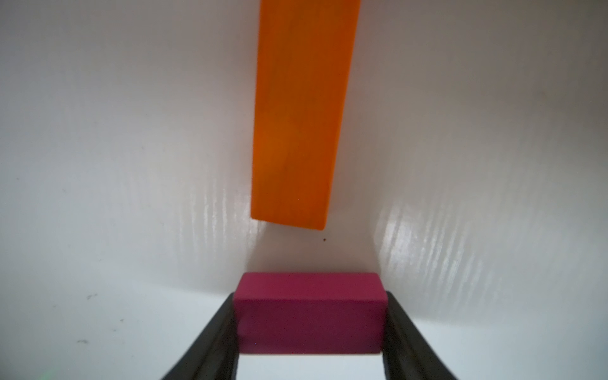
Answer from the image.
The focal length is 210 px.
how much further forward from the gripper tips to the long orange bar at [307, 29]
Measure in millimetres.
Still 18 mm.
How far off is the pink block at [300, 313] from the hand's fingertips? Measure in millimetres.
approx 12 mm
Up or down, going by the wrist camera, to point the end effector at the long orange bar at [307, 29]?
It has to go up to point at the long orange bar at [307, 29].
